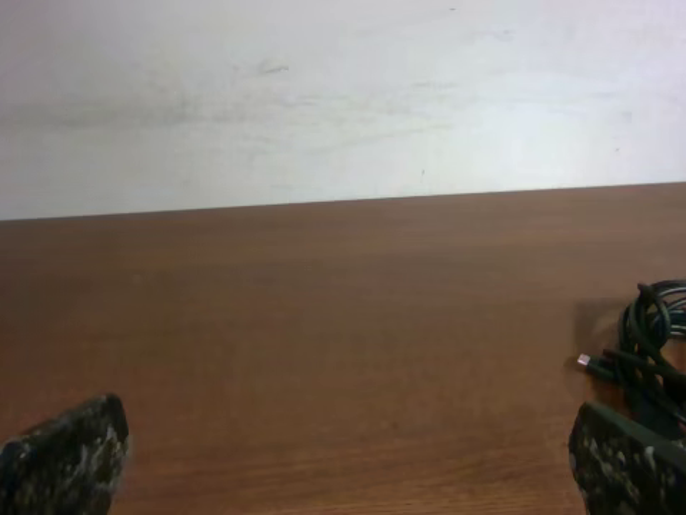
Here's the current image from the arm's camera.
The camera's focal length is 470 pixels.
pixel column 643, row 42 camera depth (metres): 0.547
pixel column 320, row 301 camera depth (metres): 0.433
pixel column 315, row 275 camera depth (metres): 0.474
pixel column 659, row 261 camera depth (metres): 0.462
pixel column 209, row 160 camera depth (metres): 0.602
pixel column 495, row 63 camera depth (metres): 0.554
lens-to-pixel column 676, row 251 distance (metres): 0.478
